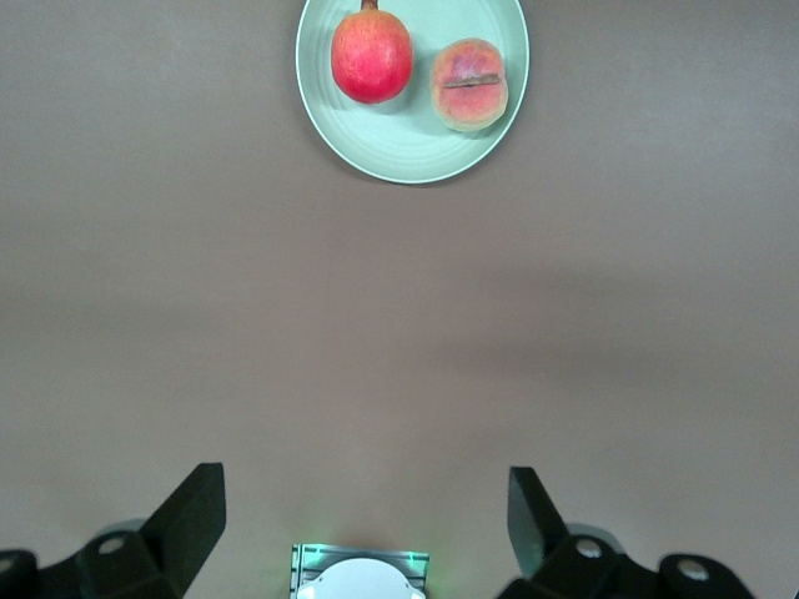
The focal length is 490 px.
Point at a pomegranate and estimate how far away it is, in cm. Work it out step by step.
Position in the image: (371, 56)
Endpoints: (331, 54), (412, 54)
Size in the image = 412 - 331 = 81 px
Actual size ≈ 7.3 cm
Distance = focal length × actual size / size in the image = 490 × 7.3 / 81 = 44.2 cm
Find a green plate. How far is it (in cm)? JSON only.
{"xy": [412, 155], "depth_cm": 50.7}
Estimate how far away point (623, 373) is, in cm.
60.0
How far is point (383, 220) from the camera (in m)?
0.535
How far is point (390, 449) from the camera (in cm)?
62.9
